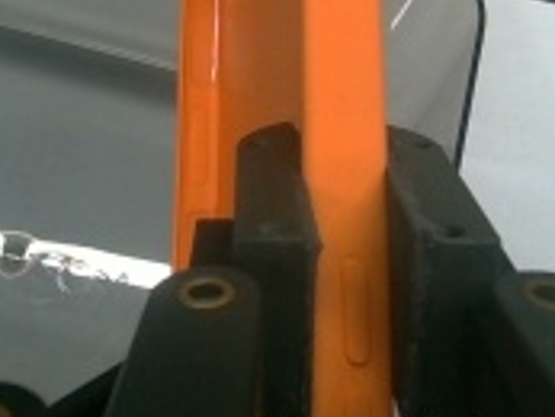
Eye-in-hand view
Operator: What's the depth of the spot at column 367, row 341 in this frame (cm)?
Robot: It's roughly 8.5 cm from the lens.
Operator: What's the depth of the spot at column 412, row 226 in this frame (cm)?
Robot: It's roughly 7.8 cm from the lens.
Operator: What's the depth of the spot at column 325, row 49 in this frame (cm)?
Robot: It's roughly 9.2 cm from the lens.
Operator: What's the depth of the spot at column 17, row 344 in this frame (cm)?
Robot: It's roughly 22.3 cm from the lens.
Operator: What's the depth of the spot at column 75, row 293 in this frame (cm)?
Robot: It's roughly 22.9 cm from the lens.
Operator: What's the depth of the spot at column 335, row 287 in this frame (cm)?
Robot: It's roughly 8.6 cm from the lens.
